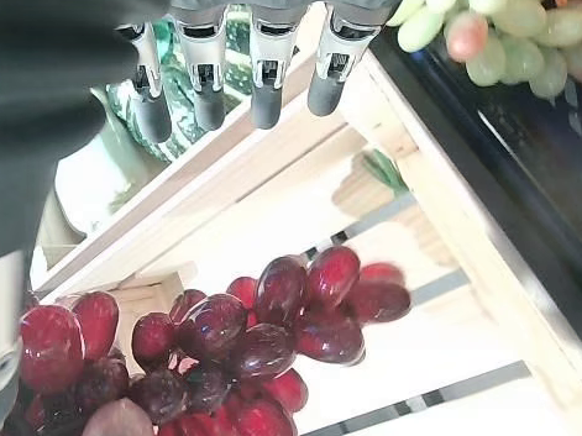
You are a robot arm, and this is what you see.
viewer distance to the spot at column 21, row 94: 5 cm
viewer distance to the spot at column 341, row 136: 34 cm
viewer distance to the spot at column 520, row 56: 26 cm
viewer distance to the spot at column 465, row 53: 26 cm
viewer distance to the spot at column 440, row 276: 38 cm
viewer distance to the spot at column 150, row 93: 17 cm
